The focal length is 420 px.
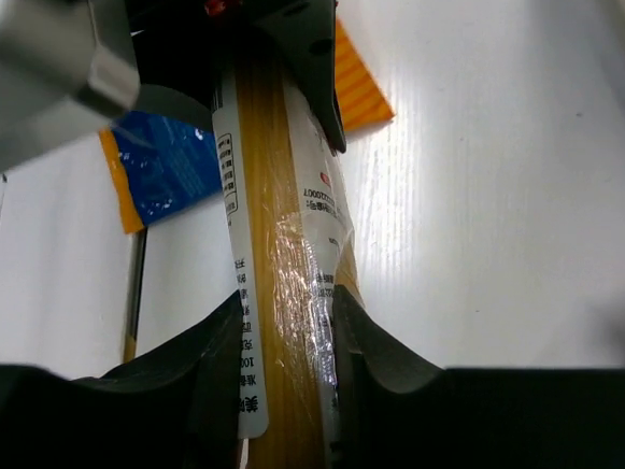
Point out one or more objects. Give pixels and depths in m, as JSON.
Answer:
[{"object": "packet", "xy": [281, 232], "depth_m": 0.128}]

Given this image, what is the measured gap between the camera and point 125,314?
394mm

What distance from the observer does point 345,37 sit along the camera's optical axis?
36.7 centimetres

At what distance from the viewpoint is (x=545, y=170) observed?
368 mm

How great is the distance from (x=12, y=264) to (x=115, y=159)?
0.157 metres

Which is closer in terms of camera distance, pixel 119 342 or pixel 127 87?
pixel 127 87

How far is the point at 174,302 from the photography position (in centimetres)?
39.2

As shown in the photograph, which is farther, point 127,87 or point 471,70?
point 471,70

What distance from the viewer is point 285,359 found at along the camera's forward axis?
4.34 inches

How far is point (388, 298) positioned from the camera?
37.0 cm

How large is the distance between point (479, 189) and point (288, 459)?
0.324 meters

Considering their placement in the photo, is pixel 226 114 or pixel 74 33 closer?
pixel 74 33

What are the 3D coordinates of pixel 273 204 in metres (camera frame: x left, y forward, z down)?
(0.012, 0.131, -0.009)

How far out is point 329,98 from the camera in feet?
0.527

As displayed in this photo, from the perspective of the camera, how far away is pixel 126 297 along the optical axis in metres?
0.396

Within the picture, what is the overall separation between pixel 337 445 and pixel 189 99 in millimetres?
113

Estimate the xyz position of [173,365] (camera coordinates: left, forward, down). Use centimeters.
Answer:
(2.6, 7.8, 2.4)

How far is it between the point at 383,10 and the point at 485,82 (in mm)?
119
